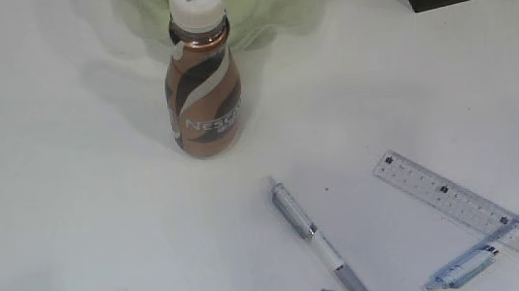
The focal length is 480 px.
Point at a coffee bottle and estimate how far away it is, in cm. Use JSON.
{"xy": [201, 76], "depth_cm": 31.4}
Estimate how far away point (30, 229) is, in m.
0.39
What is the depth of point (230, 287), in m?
0.38
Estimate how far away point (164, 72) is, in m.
0.45
